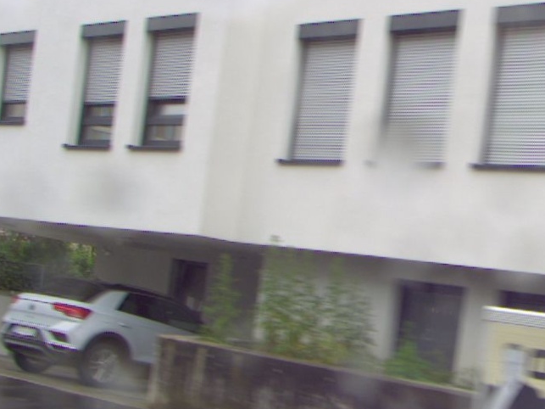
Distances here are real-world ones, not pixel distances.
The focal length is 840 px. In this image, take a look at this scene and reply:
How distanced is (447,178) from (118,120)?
5.32 m

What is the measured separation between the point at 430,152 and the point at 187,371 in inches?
148

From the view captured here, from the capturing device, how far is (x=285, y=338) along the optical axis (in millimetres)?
11806

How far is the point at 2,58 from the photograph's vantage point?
51.0 ft

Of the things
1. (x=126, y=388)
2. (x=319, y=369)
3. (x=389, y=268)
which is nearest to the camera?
(x=319, y=369)

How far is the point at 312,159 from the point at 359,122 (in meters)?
0.93

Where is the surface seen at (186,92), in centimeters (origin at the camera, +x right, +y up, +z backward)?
(-110, 144, -1231)

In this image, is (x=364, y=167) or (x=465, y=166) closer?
(x=465, y=166)

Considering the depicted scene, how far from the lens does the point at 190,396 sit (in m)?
9.73

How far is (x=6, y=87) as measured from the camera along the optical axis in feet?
50.4

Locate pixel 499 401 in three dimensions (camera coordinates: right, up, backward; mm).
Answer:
(1825, -1519, -6495)

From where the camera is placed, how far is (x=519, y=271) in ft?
29.0

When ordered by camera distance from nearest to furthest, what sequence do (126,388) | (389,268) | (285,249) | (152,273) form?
(389,268), (285,249), (126,388), (152,273)

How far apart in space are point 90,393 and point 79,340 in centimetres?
101

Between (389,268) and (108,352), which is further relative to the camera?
(108,352)

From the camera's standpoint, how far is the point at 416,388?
771 cm

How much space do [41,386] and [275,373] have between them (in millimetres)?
3955

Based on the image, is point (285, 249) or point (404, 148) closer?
point (404, 148)

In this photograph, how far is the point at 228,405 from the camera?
9.29 m

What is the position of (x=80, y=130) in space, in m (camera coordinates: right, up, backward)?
(-2.83, 1.03, -13.86)

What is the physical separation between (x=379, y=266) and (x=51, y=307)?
479cm

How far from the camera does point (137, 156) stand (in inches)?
495

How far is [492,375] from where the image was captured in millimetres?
6595
